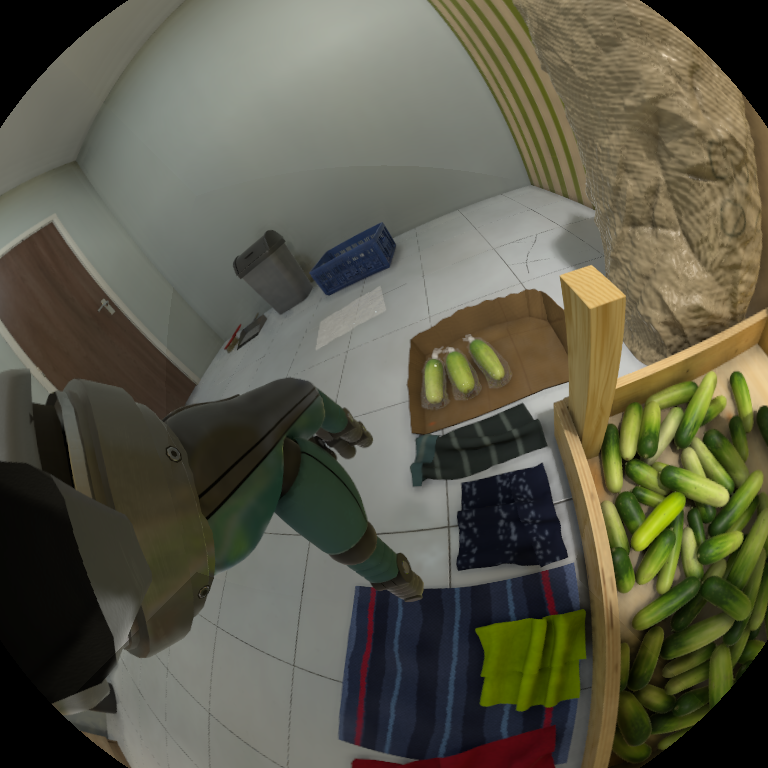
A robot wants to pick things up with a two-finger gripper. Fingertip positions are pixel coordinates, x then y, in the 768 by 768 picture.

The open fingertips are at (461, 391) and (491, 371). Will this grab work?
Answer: No

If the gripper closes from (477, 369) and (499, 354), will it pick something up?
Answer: Yes

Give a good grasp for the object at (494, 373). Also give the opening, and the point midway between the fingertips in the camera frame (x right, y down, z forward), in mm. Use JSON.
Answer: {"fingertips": [[478, 371], [501, 356]], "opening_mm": 61, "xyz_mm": [225, -43, 561]}

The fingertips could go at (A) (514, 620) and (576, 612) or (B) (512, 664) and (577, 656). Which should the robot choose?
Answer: B

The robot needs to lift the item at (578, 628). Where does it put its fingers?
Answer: [[515, 676], [571, 664]]

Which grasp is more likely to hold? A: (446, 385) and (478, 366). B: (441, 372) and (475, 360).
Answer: A

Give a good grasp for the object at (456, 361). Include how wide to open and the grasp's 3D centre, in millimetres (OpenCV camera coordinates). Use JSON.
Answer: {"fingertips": [[450, 381], [475, 370]], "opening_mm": 60, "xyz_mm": [167, -17, 572]}

